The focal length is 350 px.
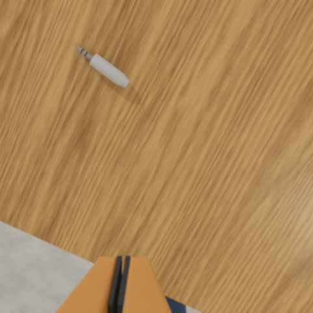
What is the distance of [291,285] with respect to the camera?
30.2 centimetres

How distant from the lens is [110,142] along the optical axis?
0.900ft

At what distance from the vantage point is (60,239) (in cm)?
29.6

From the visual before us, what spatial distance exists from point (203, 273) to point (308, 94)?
16.7 cm

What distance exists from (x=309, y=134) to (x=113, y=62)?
157mm

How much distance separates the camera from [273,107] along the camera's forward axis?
264 mm

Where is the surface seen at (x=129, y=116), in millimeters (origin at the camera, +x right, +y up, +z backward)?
(-21, 30, -269)

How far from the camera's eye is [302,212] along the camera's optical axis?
0.934 feet

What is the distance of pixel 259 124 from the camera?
0.27 metres

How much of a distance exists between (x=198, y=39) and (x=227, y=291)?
0.21 meters

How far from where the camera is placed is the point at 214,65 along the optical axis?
258 mm

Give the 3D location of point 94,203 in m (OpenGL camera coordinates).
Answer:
(-0.050, -0.039, -0.287)

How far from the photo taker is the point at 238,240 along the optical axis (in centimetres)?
29.2

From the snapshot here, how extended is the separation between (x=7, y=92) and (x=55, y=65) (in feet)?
0.14

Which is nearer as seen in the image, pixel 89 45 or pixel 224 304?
pixel 89 45

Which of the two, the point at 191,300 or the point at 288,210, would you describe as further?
the point at 191,300
